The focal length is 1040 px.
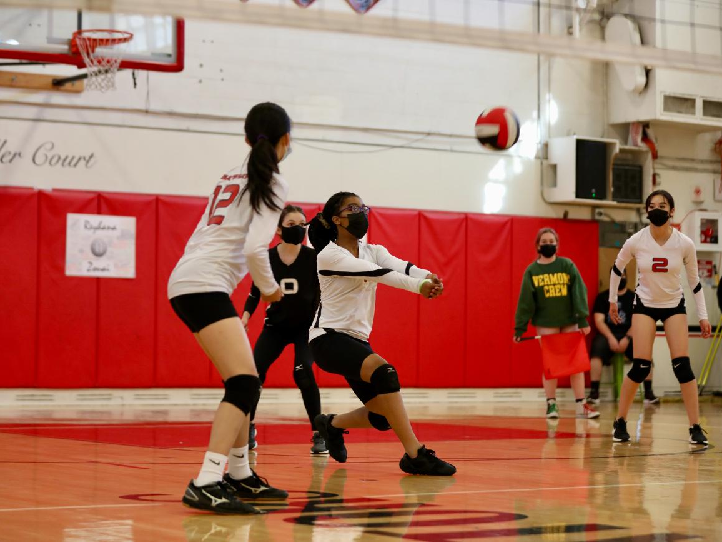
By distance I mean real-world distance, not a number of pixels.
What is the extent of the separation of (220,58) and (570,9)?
6.11 m

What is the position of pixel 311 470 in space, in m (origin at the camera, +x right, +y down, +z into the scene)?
(-0.29, 1.16, 6.05)

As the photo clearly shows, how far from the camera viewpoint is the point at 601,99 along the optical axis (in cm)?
1728

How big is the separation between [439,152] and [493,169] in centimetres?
101

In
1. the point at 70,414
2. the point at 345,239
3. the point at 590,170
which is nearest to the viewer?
the point at 345,239

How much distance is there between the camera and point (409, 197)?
1554cm

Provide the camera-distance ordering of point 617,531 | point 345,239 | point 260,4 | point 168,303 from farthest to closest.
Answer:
point 168,303, point 260,4, point 345,239, point 617,531

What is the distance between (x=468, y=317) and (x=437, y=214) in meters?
1.64

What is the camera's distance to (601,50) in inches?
333

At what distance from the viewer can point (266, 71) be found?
14521 millimetres

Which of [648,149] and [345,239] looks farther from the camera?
[648,149]

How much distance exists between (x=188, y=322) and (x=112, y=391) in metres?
9.45

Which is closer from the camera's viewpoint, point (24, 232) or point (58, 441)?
point (58, 441)

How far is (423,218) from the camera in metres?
15.4

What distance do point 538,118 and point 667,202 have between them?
8.70 metres

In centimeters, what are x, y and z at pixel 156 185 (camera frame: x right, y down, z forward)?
(-273, -114, 1388)

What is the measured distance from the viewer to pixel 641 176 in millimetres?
17259

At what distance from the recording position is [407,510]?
14.3ft

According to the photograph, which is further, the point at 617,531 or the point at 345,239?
the point at 345,239

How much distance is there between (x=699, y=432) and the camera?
7855 millimetres

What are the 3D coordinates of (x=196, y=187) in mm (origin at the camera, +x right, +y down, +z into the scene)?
(-2241, -1131, 14155)

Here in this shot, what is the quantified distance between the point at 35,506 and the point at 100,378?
9.26 m

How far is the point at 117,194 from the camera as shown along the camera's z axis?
13555 millimetres
